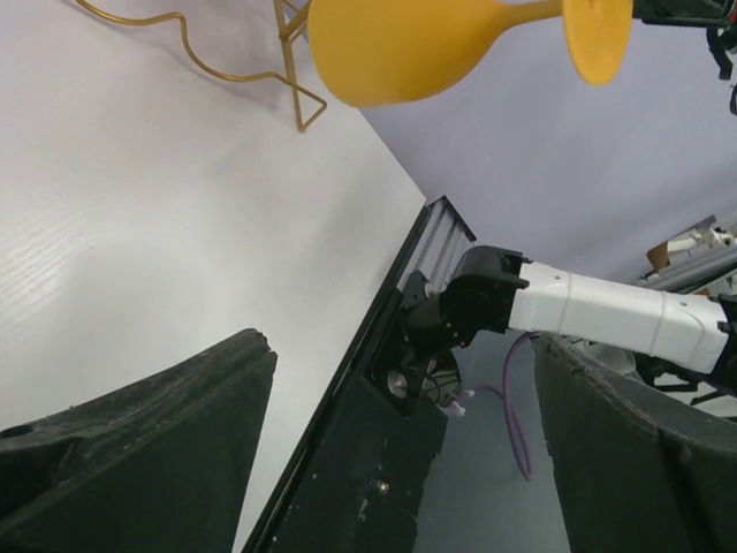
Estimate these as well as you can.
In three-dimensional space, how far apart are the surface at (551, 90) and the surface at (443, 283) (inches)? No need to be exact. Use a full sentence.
The distance from the surface at (551, 90) to the surface at (443, 283) is 12 inches.

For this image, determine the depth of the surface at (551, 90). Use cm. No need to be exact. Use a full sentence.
The surface at (551, 90) has a depth from the camera of 66 centimeters.

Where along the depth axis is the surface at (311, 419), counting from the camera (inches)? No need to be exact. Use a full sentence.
Seen from the camera, the surface at (311, 419) lies at a depth of 17 inches.

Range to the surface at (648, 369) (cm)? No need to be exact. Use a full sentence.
Seen from the camera, the surface at (648, 369) lies at a depth of 137 centimeters.

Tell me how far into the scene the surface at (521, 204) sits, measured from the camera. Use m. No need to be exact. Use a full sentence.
From the viewpoint of this photo, the surface at (521, 204) is 0.76 meters away.

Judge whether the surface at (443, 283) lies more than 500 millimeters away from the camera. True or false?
True.

